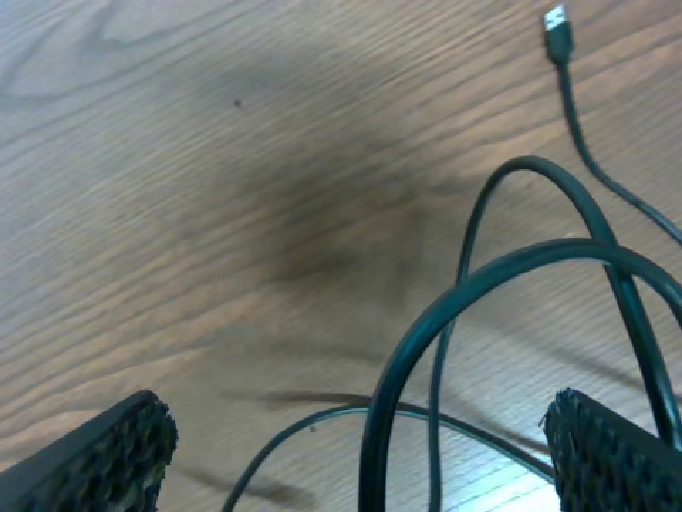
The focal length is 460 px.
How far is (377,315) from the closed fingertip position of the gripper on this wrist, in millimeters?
168

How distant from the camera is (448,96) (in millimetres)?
283

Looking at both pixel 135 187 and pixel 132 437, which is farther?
pixel 135 187

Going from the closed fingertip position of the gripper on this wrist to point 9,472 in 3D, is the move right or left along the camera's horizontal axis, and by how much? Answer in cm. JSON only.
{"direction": "left", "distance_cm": 4.8}

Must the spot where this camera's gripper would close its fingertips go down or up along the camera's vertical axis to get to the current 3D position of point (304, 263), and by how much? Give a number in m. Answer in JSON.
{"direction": "up", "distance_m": 0.029}

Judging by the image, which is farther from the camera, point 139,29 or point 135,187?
point 139,29

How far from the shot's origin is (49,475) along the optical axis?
0.205ft

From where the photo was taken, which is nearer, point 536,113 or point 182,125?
point 536,113

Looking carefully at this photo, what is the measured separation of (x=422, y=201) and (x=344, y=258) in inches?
2.25

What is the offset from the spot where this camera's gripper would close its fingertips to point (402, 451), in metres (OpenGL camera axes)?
(0.030, -0.070, -0.148)

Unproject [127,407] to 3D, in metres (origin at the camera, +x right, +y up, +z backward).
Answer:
(-0.038, -0.027, -0.084)

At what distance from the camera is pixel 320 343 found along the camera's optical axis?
265 millimetres

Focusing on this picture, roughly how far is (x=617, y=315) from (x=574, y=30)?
0.175 m

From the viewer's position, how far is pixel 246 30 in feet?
1.064

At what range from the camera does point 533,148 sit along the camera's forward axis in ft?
0.871

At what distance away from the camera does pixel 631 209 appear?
0.810 feet

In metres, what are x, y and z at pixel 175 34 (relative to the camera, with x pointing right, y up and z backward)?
(-0.119, 0.159, -0.336)

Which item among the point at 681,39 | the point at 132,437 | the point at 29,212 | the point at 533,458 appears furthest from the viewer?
the point at 29,212

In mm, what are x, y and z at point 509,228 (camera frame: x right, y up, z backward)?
(96, 16, -258)

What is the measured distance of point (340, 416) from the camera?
254mm

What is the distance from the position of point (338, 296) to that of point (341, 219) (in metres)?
0.046

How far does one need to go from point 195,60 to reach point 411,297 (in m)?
0.225

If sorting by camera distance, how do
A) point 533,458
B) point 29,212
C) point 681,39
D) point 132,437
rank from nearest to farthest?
point 132,437
point 533,458
point 681,39
point 29,212

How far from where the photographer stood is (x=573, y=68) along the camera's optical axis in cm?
27.1

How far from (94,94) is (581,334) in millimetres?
358

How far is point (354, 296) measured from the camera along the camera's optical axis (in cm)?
26.7

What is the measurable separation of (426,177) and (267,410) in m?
0.164
